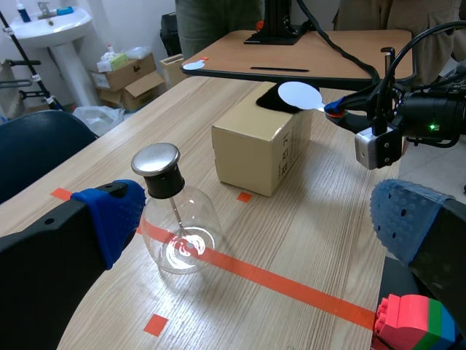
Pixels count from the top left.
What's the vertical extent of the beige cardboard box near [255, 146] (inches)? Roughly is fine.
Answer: 4 inches
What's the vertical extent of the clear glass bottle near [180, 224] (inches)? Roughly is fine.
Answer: 6 inches
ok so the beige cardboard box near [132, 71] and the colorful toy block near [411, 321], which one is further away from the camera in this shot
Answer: the beige cardboard box
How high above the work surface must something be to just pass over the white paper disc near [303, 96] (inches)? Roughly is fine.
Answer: 5 inches
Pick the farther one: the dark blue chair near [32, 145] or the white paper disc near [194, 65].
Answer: the white paper disc
